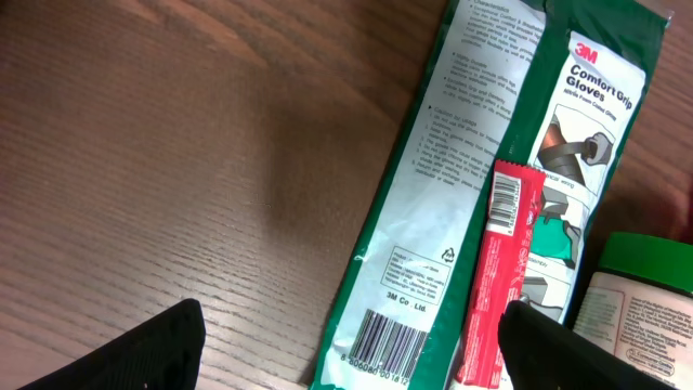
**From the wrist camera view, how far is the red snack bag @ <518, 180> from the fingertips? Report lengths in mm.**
145 millimetres

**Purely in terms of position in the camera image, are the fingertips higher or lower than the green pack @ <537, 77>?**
lower

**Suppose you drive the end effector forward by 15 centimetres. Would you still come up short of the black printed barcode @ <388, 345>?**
no

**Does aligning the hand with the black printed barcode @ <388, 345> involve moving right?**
yes

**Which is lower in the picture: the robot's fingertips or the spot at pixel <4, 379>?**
the spot at pixel <4, 379>

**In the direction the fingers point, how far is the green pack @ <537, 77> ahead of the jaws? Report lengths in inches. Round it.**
5 inches

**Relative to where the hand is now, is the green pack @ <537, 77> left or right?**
right

